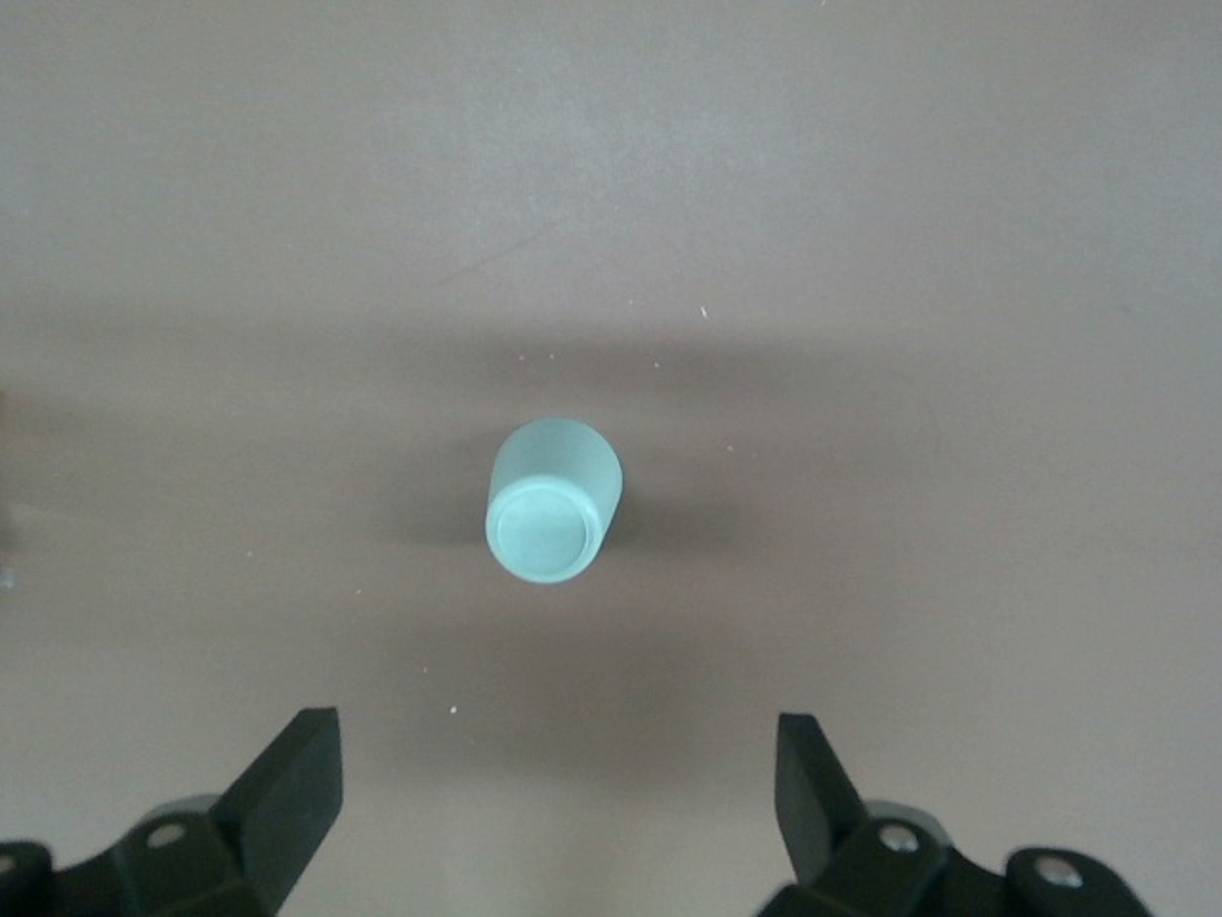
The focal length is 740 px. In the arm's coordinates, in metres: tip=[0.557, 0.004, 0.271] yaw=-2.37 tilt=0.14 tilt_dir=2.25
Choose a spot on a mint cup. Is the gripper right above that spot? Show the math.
Mint cup: at (558, 476)
Going straight down, the gripper lands at: (596, 455)
Error right in the image ≈ -0.017 m
Error up in the image ≈ 0.001 m
Image right, in the arm's axes = (cos(yaw), sin(yaw)) = (cos(-2.37), sin(-2.37)) = (-0.717, -0.697)
Image up, in the arm's axes = (-sin(yaw), cos(yaw)) = (0.697, -0.717)
Move = error right * image right + error up * image up = -0.017 * (-0.717, -0.697) + 0.001 * (0.697, -0.717) = (0.013, 0.011) m
Target = tip + move = (0.557, 0.004) + (0.013, 0.011) = (0.570, 0.015) m
Length of the move = sqrt(0.013^2 + 0.011^2) = 0.017 m
Lined up (within 0.02 m)? 0.017 < 0.02, so yes
